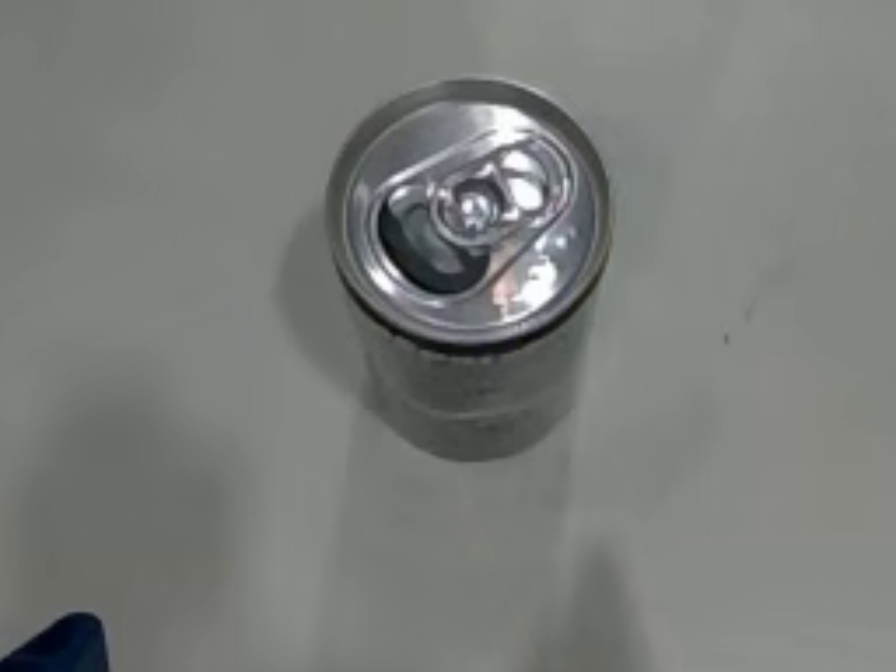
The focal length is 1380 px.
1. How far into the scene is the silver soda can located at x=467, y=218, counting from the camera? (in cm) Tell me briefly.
The camera is separated from the silver soda can located at x=467, y=218 by 24.4 centimetres.
